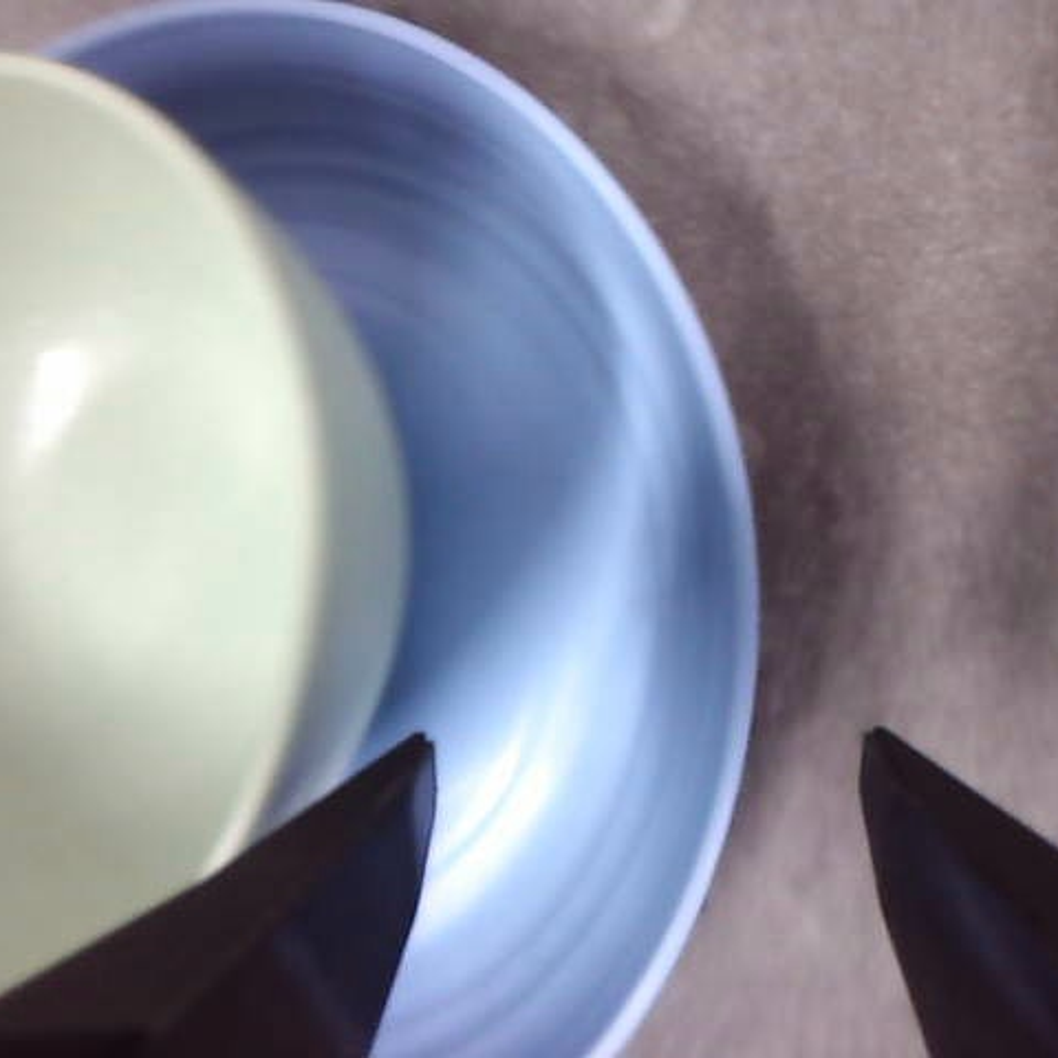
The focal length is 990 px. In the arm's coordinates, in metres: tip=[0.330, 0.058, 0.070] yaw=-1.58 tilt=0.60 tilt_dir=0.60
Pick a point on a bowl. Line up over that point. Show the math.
Bowl: pixel (76, 554)
Spot straight below the gripper: (706, 746)
Gap right in the picture ≈ -0.129 m
Gap up in the picture ≈ 0.031 m
Picture right, in the arm's axes = (cos(yaw), sin(yaw)) = (cos(-1.58), sin(-1.58)) = (-0.009, -1.000)
Picture up, in the arm's axes = (-sin(yaw), cos(yaw)) = (1.000, -0.009)
Move = gap right * picture right + gap up * picture up = -0.129 * (-0.009, -1.000) + 0.031 * (1.000, -0.009) = (0.032, 0.129) m
New position = tip + move = (0.330, 0.058) + (0.032, 0.129) = (0.362, 0.187) m
Length of the move = sqrt(0.032^2 + 0.129^2) = 0.133 m
Already lined up (within 0.02 m)? 0.133 >= 0.02, so no
